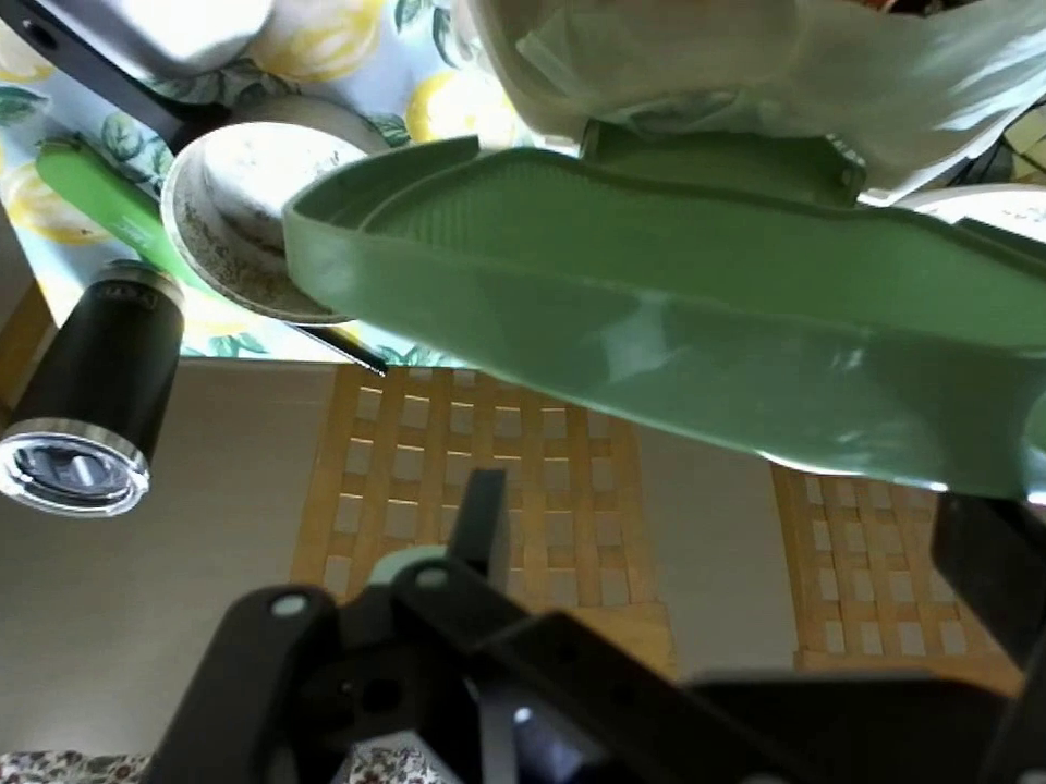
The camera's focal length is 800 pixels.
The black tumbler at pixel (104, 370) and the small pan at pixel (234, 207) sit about 0.146 m from each other.
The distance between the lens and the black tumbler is 0.551 m.
